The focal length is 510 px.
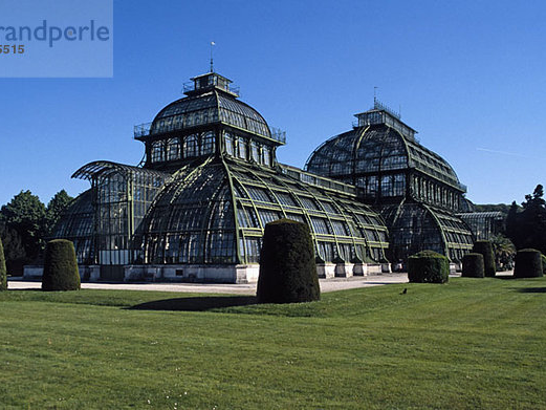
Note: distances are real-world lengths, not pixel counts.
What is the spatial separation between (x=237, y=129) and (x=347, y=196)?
25.8 meters

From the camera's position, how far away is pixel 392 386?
11.0 meters

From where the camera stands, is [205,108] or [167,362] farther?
[205,108]

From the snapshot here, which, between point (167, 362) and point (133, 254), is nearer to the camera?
point (167, 362)

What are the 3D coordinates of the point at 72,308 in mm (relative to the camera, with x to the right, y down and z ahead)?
(-9969, 5166, 25491)

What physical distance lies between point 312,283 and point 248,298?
419 cm

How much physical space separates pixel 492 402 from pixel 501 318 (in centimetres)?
1316

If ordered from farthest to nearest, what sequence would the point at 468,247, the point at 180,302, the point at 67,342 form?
the point at 468,247 → the point at 180,302 → the point at 67,342

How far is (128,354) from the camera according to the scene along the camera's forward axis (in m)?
14.0

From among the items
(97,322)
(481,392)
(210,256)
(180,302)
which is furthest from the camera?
(210,256)

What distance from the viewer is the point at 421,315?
907 inches

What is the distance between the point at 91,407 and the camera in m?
9.68

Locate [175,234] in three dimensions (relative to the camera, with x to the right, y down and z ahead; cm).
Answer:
(-929, 279, 4884)

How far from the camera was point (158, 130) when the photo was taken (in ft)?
209

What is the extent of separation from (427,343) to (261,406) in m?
7.72

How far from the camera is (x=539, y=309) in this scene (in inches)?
973

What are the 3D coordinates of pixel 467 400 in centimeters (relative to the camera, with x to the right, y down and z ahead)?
(383, 383, 1011)

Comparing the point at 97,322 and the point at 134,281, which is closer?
the point at 97,322

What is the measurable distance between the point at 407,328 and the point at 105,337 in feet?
34.4

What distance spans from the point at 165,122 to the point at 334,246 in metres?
25.9

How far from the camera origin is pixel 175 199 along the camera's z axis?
51524 millimetres

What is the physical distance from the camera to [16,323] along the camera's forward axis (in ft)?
66.1

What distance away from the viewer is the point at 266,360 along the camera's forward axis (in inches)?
529
